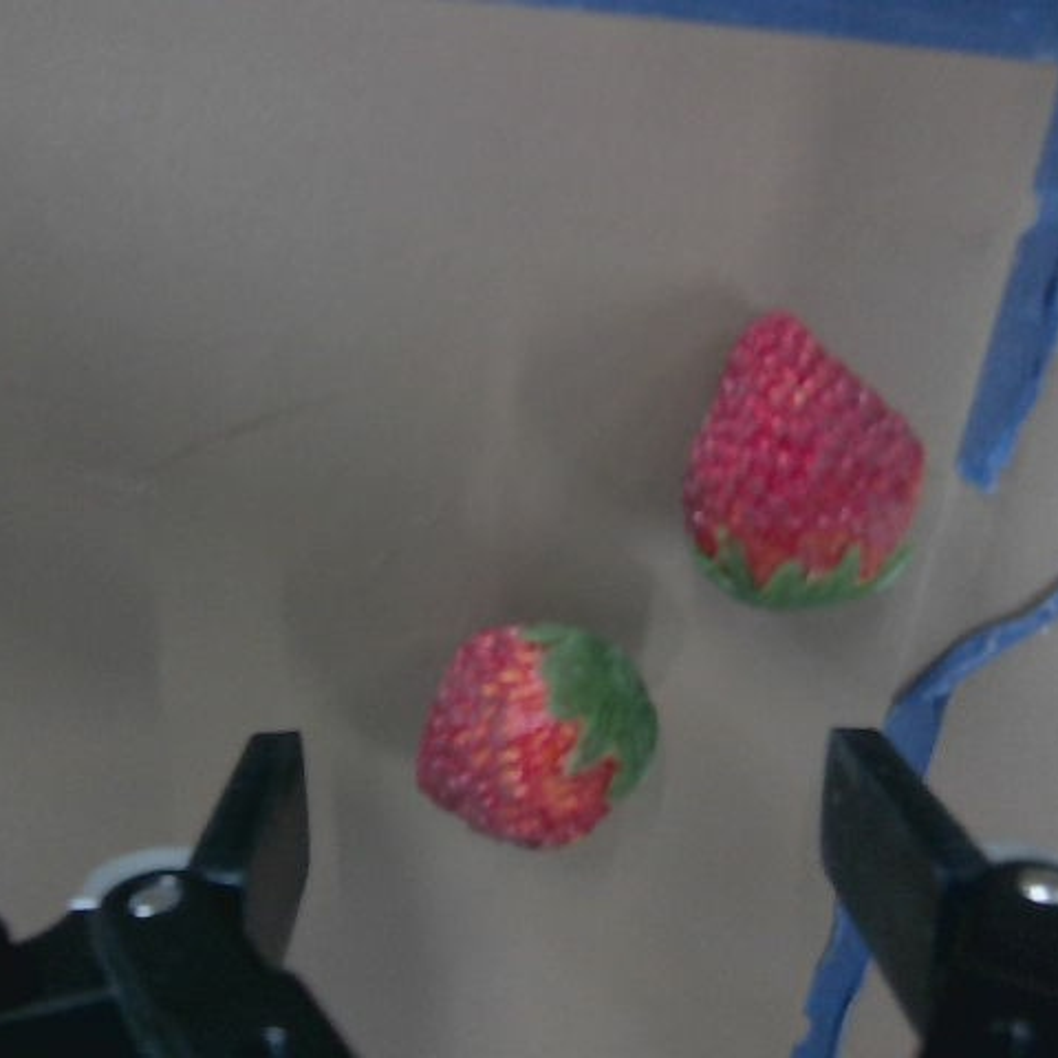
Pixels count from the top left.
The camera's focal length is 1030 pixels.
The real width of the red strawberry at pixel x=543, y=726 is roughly 30 mm.
